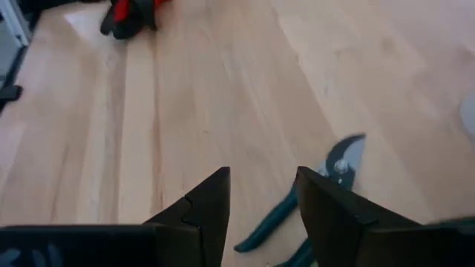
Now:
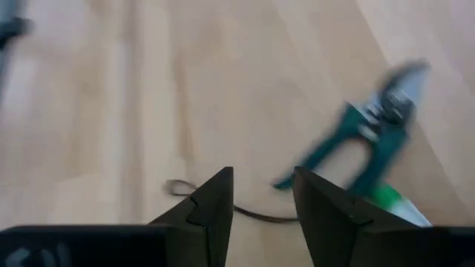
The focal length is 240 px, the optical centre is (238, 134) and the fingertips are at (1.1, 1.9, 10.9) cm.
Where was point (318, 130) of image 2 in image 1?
[276, 194]
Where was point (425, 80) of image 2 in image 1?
[364, 148]
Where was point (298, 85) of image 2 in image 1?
[261, 152]
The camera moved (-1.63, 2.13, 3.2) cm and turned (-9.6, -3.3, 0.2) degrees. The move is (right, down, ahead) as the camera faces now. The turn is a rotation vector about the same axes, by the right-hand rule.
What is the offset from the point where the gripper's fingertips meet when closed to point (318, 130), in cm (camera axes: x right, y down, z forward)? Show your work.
Same point in image 1: (276, 194)
Lens distortion: small
Without the rotation = (276, 194) rotated by (9.6, 3.3, -0.2) degrees = (289, 153)
Disparity in x = 289 − 318 = -29 px
Pixels from centre = 289 − 238 = 51 px
Depth = (focal length × move right − pixels from centre × move ahead) ÷ disparity = (240 × (-1.63) − 51 × 3.2) ÷ (-29) = (-391.2 − 163.2) ÷ (-29) = -554.4 ÷ (-29) = 19.1 cm
Right of the camera = (x − centre x) × depth ÷ focal length = (318 − 238) × 19.1 ÷ 240 = 6.4 cm
Down from the camera = (y − centre y) × depth ÷ focal length = (130 − 134) × 19.1 ÷ 240 = -0.3 cm
Offset = (right, down, depth) − fingertips = (6.4, -0.3, 19.1) − (1.1, 1.9, 10.9) = (5.3, -2.2, 8.2) cm
Would closing now pinch that exact spot? no
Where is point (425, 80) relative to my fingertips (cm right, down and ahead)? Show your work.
Same point in image 1: (364, 148)
Lens distortion: small
Without the rotation = (364, 148) rotated by (9.6, 3.3, -0.2) degrees = (383, 107)
Disparity in x = 383 − 425 = -42 px
Pixels from centre = 383 − 238 = 145 px
Depth = (focal length × move right − pixels from centre × move ahead) ÷ disparity = (240 × (-1.63) − 145 × 3.2) ÷ (-42) = (-391.2 − 464) ÷ (-42) = -855.2 ÷ (-42) = 20.4 cm
Right of the camera ≈ 16.1 cm
Down from the camera ≈ -4.7 cm
Offset = (right, down, depth) − fingertips = (16.1, -4.7, 20.4) − (1.1, 1.9, 10.9) = (15.0, -6.6, 9.5) cm
Would closing now pinch that exact spot? no
